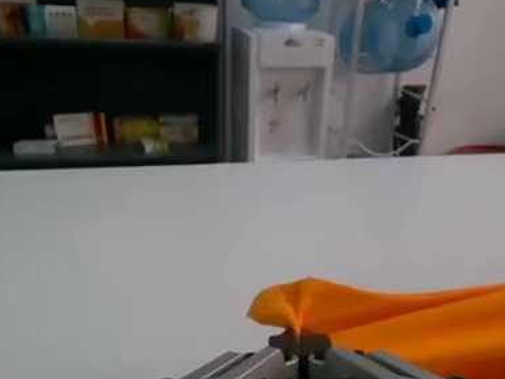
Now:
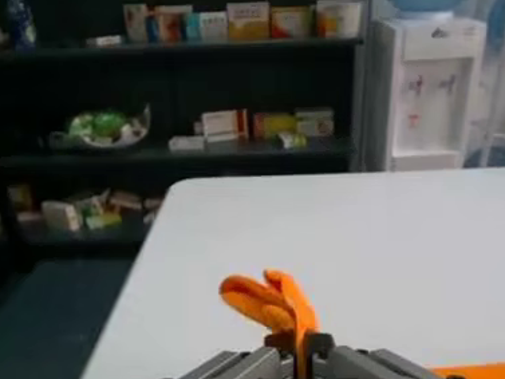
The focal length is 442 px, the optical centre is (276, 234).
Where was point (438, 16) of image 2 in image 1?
[292, 27]
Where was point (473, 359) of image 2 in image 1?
[240, 343]
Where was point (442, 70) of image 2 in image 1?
[298, 79]
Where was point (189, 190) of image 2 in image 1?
out of view
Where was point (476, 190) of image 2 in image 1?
[289, 181]
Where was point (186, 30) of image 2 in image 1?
[30, 22]
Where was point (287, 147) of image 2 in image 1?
[148, 153]
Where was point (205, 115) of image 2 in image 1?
[57, 117]
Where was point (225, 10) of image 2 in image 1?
[75, 5]
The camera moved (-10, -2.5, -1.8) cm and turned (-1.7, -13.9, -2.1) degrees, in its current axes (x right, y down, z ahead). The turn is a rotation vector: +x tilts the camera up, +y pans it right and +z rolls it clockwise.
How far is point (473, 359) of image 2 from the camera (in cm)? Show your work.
Same point in image 1: (240, 343)
Lens distortion: small
Corrected for the turn = (240, 343) rotated by (1.7, 13.9, 2.1) degrees = (344, 331)
Disparity in x = 344 - 473 = -129 px
Pixels from centre = 344 - 276 = 68 px
Depth = (focal length · move right - pixels from centre · move ahead) / disparity = (442 · (-10) - 68 · (-1.8)) / (-129) = (-4420 - (-122.4)) / (-129) = -4297.6 / (-129) = 33.3 cm
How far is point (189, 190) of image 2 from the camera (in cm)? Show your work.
Same point in image 1: out of view, so can't triangulate
Depth ≈ 59.9 cm
